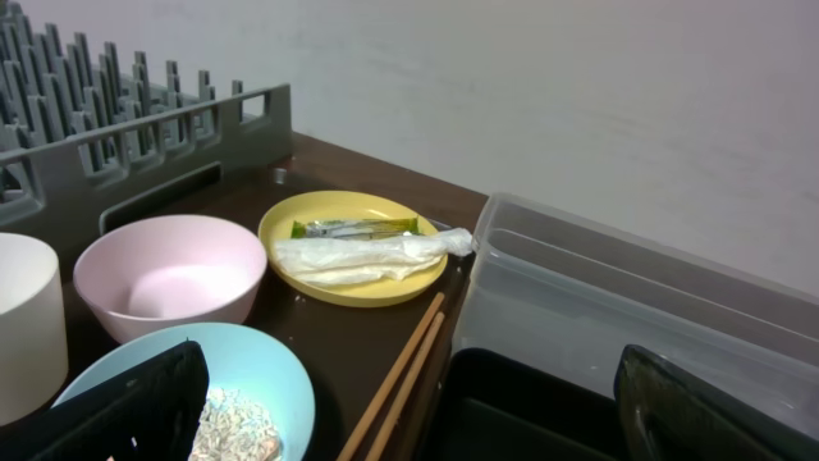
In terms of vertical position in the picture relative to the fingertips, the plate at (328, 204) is further up.
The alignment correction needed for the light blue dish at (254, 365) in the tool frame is 9.1 cm to the left and 10.5 cm down.
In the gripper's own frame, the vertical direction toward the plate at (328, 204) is down.
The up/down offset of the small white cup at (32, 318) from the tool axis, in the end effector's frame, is 5.7 cm down.
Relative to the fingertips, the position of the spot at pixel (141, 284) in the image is higher.
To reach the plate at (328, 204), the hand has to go left.
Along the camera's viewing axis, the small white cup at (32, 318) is 20.9 cm out.
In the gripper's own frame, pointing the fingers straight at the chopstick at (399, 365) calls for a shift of 0.5 cm to the left and 15.0 cm down.
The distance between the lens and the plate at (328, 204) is 48.4 cm.
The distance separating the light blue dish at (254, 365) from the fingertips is 18.2 cm.
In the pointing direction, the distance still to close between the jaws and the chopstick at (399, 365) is 16.8 cm.
